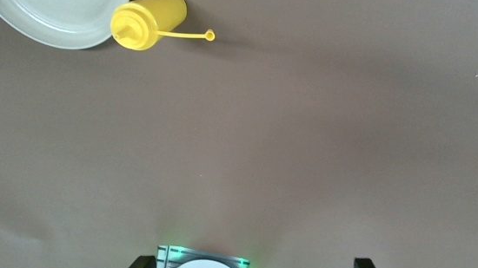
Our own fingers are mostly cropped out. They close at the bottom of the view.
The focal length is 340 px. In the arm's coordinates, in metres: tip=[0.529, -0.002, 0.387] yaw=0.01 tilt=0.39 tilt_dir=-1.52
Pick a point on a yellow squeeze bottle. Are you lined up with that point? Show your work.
Yellow squeeze bottle: at (145, 20)
Where the gripper would land: (265, 57)
Error right in the image ≈ -0.116 m
Error up in the image ≈ 0.077 m
Image right, in the arm's axes = (cos(yaw), sin(yaw)) = (cos(0.01), sin(0.01)) = (1.000, 0.010)
Image up, in the arm's axes = (-sin(yaw), cos(yaw)) = (-0.010, 1.000)
Move = error right * image right + error up * image up = -0.116 * (1.000, 0.010) + 0.077 * (-0.010, 1.000) = (-0.117, 0.076) m
New position = tip + move = (0.529, -0.002) + (-0.117, 0.076) = (0.412, 0.074) m
Distance to move = sqrt((-0.117)^2 + 0.076^2) = 0.140 m
Lined up (within 0.02 m)? 0.140 >= 0.02, so no
